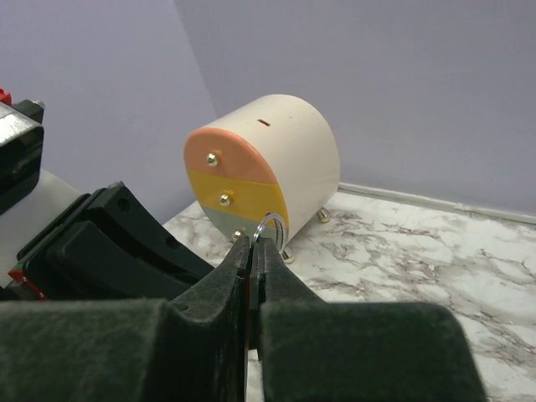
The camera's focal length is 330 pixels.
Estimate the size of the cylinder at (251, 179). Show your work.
Actual size ~ 27.4 cm
Edges: (200, 205), (333, 138)
Size in the image = sqrt((333 - 200)**2 + (205 - 138)**2) = 149 px
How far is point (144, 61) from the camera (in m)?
0.757
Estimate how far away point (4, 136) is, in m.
0.124
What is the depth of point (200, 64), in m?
0.859
